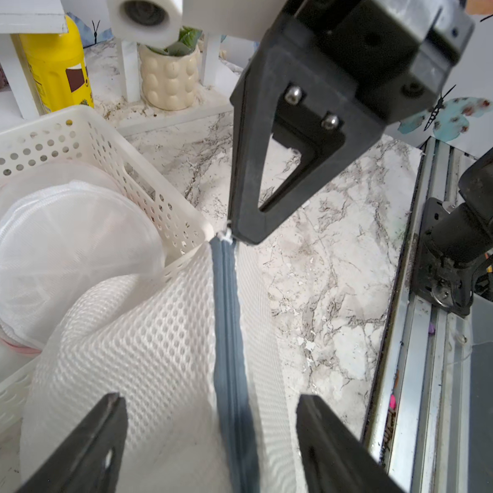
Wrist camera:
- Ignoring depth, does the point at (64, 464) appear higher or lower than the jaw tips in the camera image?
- The point at (64, 464) is lower in the camera image.
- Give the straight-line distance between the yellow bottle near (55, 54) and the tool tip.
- The gap is 42.8 centimetres.
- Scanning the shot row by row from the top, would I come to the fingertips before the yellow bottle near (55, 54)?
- No.
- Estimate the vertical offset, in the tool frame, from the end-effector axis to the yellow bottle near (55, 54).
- It's 13.4 centimetres up in the gripper's frame.
